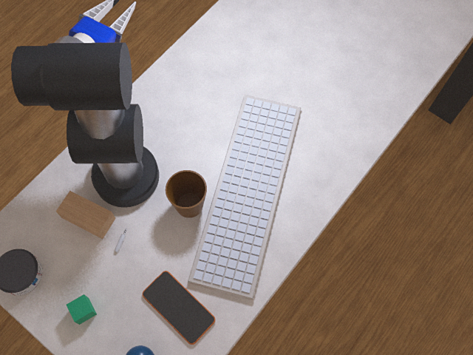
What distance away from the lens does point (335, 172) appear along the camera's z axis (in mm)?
1146

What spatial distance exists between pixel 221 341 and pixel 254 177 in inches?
13.10

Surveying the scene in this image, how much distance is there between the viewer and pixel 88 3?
2311 millimetres

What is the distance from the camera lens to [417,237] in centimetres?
191.7

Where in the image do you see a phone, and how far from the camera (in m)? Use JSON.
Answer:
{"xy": [179, 307], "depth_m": 1.026}

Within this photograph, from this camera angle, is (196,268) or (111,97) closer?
(111,97)

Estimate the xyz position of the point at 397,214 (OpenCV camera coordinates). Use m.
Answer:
(0.579, 0.132, 1.951)

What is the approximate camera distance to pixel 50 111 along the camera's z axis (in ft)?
6.906

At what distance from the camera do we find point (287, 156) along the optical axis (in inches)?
45.06

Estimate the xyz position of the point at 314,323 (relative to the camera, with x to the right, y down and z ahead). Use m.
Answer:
(0.259, 0.485, 1.799)

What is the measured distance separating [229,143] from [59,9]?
4.878 ft

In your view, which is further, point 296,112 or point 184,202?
point 296,112

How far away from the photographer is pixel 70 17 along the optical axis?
2.281 metres

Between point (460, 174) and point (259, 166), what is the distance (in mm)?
1180

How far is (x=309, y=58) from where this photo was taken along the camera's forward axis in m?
1.258

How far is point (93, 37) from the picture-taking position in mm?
1016

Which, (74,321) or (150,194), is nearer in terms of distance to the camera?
(74,321)

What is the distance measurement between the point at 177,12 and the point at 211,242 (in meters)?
1.493

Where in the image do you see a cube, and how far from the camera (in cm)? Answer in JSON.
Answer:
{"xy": [81, 309], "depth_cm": 99.6}
